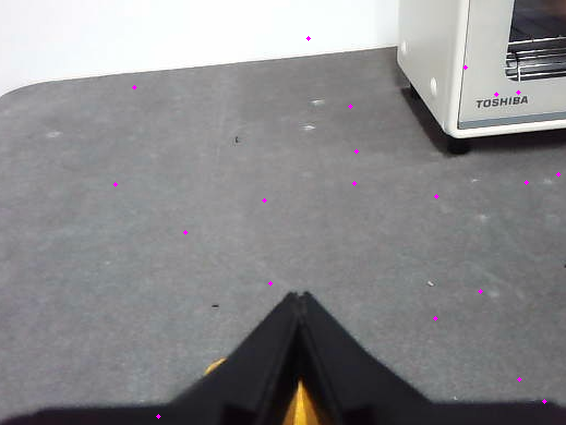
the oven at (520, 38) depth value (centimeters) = 36.4
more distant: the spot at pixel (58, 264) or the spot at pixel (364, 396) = spot at pixel (58, 264)
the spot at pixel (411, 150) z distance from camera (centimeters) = 45.2
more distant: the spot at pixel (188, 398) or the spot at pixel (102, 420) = spot at pixel (188, 398)
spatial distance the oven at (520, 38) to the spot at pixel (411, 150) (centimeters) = 12.7
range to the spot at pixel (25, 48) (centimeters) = 71.9
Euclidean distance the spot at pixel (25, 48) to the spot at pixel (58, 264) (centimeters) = 49.4
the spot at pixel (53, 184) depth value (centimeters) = 46.6
